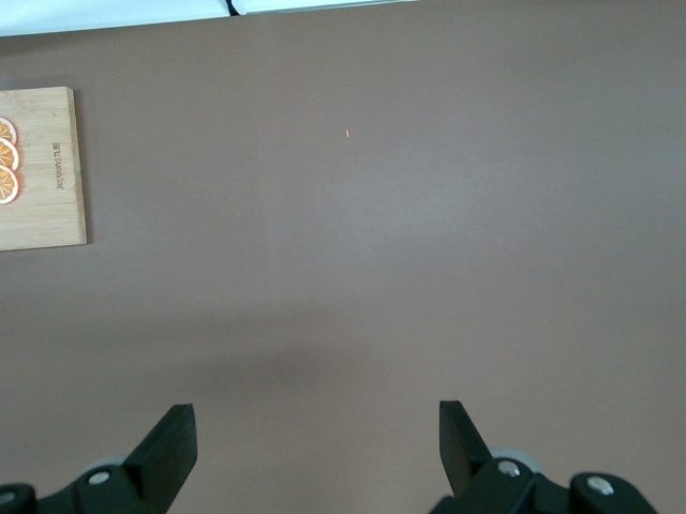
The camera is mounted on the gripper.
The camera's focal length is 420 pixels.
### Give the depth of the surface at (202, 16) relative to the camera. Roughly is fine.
~25 in

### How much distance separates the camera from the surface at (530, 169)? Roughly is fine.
~25 in

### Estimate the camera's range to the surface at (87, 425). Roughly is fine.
~26 in

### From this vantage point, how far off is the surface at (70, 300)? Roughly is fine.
~25 in

